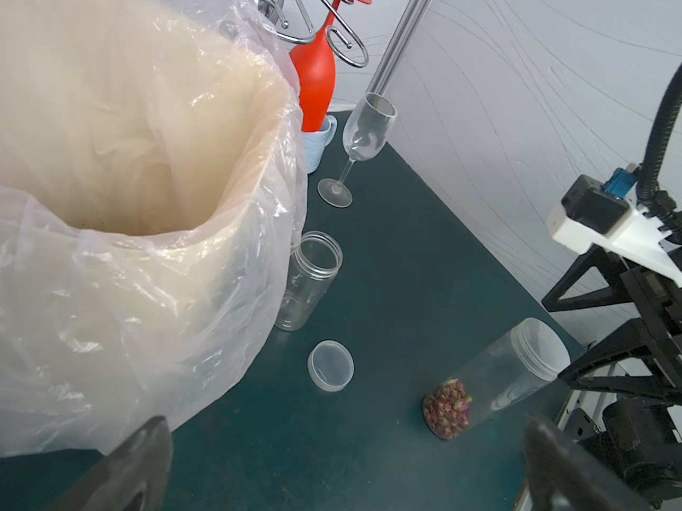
The TCP must translate sideways to align with the tall jar, by sixteen centimetres right.
To reach the tea, the hand has to go right.
